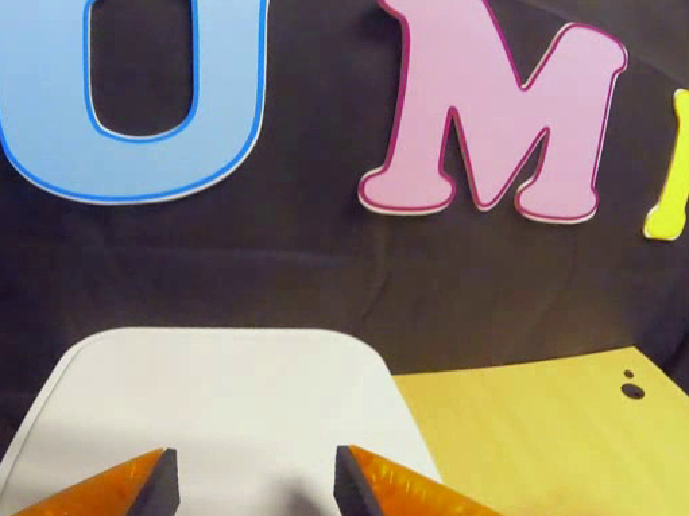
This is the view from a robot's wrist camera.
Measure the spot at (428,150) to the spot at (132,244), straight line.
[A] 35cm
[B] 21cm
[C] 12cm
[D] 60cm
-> A
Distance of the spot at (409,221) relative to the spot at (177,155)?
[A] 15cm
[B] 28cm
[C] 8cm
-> B
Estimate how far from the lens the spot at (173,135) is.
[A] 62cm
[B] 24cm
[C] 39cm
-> C
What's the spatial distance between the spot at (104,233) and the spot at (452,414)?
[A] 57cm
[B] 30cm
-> A
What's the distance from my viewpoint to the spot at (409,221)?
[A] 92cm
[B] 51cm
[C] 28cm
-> B
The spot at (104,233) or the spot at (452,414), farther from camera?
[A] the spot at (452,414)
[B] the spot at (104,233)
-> A
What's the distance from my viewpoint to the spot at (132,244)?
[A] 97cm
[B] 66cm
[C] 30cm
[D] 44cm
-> D
